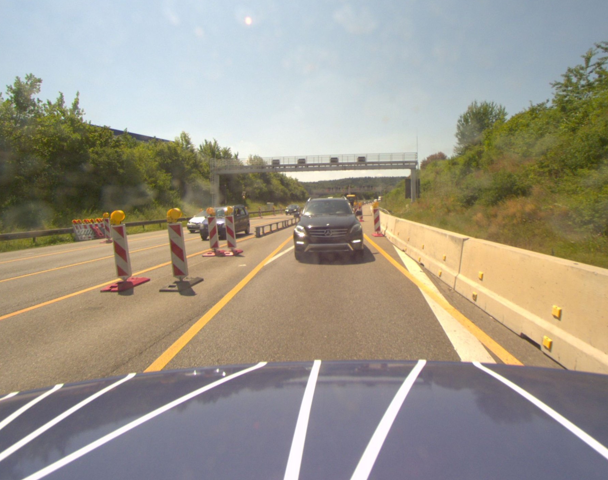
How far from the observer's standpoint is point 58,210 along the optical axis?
22694 mm

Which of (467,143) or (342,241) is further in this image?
(467,143)

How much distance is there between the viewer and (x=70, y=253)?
1352 centimetres

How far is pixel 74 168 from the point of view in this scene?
25.4 meters

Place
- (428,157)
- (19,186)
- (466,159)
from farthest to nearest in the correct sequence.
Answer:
1. (428,157)
2. (466,159)
3. (19,186)

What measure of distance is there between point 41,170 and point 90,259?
1750 centimetres

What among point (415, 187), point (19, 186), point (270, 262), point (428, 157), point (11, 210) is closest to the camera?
point (270, 262)

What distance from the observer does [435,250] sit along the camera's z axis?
21.3 ft

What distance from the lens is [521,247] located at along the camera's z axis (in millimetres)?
10255

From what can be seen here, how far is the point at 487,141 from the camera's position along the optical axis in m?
30.6

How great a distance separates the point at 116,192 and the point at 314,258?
2668 cm

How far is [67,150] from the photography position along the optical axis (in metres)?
25.4

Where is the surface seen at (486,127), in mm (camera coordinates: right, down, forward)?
(22819, -14010, 36193)

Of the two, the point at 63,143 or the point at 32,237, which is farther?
the point at 63,143

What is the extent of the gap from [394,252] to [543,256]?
13.3ft

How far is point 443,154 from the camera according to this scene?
248 ft

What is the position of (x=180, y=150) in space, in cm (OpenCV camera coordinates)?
(-1684, -1244, 4221)

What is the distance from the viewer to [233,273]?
8.03 metres

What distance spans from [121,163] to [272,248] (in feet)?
85.3

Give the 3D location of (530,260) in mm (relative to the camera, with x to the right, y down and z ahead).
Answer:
(5614, 496, 7482)

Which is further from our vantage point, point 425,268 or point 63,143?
point 63,143

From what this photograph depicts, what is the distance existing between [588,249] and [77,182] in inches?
1246

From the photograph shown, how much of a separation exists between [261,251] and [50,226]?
17009 millimetres
